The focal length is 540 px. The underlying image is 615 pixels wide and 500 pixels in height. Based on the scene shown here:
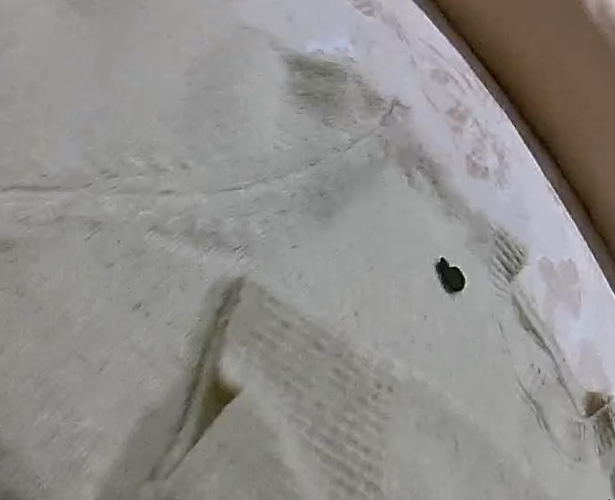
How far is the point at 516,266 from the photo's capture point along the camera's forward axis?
32.5 centimetres

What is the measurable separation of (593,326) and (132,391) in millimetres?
442

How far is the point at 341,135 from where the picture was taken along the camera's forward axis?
267 millimetres

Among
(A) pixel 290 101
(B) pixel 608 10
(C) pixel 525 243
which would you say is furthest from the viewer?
(B) pixel 608 10

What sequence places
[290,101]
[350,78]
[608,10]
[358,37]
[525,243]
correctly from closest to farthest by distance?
[290,101], [350,78], [358,37], [525,243], [608,10]

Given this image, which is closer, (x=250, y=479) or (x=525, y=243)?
(x=250, y=479)

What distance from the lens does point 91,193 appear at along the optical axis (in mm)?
154

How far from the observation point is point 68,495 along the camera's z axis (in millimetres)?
111

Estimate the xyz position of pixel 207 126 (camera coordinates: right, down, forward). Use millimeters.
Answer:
(-37, -49, 204)

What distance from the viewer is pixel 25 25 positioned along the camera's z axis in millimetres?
164

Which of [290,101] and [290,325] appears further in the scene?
[290,101]

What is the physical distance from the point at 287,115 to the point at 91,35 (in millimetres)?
94

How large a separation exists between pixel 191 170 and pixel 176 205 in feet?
0.060

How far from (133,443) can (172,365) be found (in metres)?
0.026

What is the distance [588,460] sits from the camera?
315 millimetres

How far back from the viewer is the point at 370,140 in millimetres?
286

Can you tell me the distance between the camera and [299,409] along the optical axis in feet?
0.523

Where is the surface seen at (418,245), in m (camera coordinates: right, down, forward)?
(0.056, -0.004, 0.271)

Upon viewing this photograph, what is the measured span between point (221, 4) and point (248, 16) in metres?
0.017

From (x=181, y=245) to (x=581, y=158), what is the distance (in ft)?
1.807

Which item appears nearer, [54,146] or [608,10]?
[54,146]

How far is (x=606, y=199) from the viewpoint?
58.1 cm

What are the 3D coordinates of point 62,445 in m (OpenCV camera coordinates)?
(-0.059, 0.046, 0.115)
